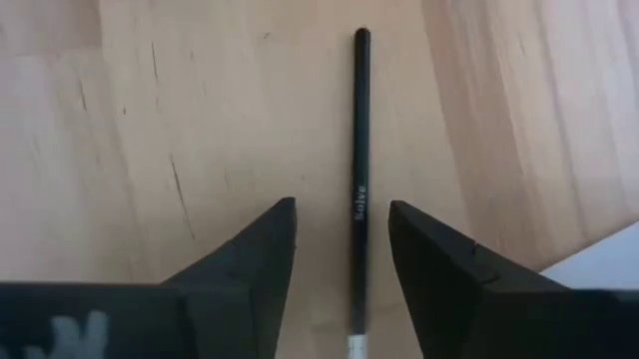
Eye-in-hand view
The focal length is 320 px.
is pixel x=100, y=123 closer than 2 inches to the camera

no

Give the depth of pixel x=112, y=279 relative to the camera. A rough figure will do.

approx. 4 inches

distance camera pixel x=592, y=229
A rough figure will do.

approx. 5 inches

What's the distance to pixel x=448, y=60 from the camera position? A rough figure will do.

approx. 5 inches

Work out how far pixel x=359, y=118 is from the camera's viewpoint. A rough figure will do.

approx. 4 inches

How far from the camera would you say pixel x=103, y=84 is? A rough figure will do.

approx. 4 inches

Compute the depth of pixel x=160, y=97 in camera coordinates. A rough figure will do.

approx. 4 inches

